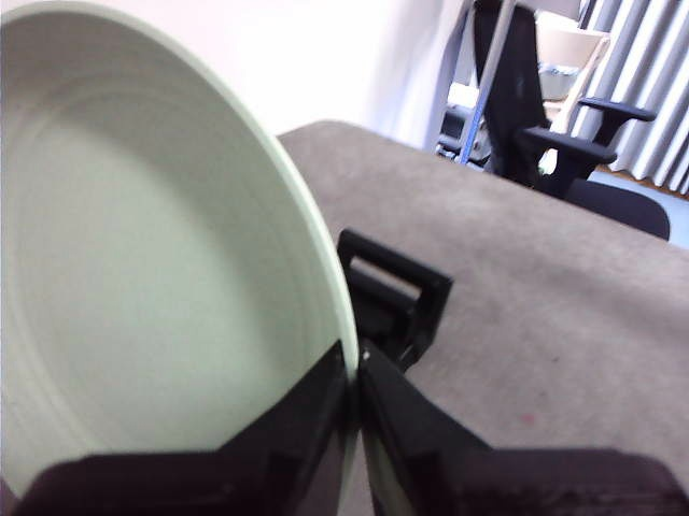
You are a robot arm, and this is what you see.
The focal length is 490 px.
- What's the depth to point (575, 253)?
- 667 millimetres.
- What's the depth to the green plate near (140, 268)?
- 166 millimetres.
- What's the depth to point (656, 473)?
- 55 millimetres.
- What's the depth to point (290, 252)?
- 141 millimetres.
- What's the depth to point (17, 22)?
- 141 millimetres.
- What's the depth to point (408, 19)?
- 1097 millimetres.
